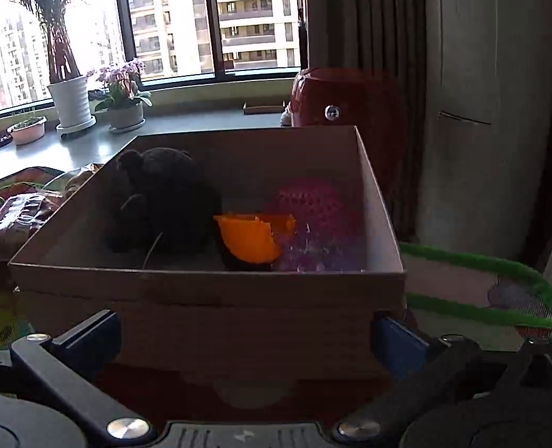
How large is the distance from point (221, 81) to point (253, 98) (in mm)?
273

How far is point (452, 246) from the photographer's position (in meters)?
0.98

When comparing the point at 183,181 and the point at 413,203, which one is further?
the point at 413,203

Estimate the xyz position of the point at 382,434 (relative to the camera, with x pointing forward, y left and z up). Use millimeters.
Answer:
(57, -18, -34)

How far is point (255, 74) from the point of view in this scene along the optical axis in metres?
2.79

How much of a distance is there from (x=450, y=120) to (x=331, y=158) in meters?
0.66

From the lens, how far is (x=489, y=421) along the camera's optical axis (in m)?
0.06

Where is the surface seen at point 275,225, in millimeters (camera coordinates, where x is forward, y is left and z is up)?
(263, 1, -1)

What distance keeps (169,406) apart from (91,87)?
302.8cm

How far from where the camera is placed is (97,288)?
0.17m

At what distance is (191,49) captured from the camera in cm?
273.8

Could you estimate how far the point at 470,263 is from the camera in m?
0.26

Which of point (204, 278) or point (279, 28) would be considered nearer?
point (204, 278)

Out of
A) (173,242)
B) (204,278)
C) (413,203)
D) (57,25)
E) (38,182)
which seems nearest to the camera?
(204,278)

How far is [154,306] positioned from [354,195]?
0.19 meters

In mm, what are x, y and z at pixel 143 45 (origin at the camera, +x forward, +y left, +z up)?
(2704, 1011, 1393)

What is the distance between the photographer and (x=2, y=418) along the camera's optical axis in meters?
0.05

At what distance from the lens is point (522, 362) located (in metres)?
0.07

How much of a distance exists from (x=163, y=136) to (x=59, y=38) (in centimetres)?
274.4

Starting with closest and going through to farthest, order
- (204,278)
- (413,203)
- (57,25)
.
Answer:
(204,278)
(413,203)
(57,25)

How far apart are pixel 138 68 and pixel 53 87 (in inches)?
26.03

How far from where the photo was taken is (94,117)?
2.71 metres
